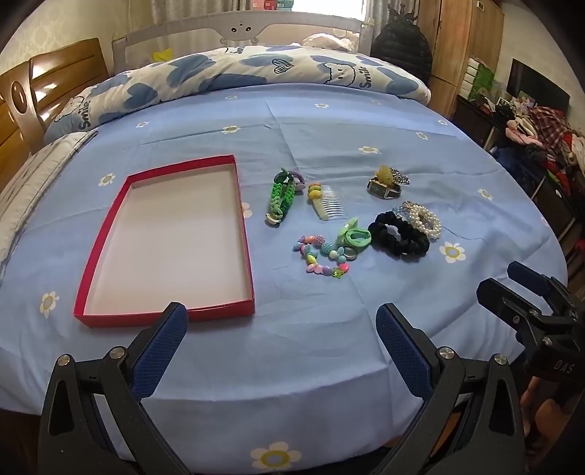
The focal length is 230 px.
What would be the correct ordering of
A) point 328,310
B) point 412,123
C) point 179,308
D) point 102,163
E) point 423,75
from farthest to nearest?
1. point 423,75
2. point 412,123
3. point 102,163
4. point 328,310
5. point 179,308

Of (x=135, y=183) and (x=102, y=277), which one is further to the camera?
(x=135, y=183)

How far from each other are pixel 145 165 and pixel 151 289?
1.050ft

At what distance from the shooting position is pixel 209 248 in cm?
26.9

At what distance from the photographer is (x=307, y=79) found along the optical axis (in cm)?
77.8

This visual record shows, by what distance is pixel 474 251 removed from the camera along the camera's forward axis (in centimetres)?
25.4

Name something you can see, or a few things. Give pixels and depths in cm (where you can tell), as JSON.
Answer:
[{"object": "watch", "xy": [382, 188], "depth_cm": 34.7}, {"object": "black scrunchie", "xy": [399, 238]}, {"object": "green hair tie", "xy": [357, 236]}, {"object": "pearl bracelet", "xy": [424, 219]}, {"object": "rolled blue-and-white quilt", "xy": [238, 73], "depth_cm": 71.2}, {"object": "green braided bracelet", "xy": [280, 199]}]

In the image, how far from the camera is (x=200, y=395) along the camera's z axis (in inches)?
6.05

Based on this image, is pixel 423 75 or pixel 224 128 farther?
pixel 423 75

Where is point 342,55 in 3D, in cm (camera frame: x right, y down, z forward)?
(31.7, -97.2, 85.7)

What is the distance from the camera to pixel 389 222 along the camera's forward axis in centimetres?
28.9

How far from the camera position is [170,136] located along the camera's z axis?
49.0cm

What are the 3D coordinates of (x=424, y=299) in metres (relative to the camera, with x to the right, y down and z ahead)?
(0.166, 0.069, 0.219)

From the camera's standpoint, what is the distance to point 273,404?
0.153 m

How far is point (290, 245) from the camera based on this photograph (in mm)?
278

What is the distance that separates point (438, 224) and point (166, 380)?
1.342 ft

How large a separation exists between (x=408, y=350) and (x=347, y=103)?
2.835 feet

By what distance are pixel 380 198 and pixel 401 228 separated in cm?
9.1
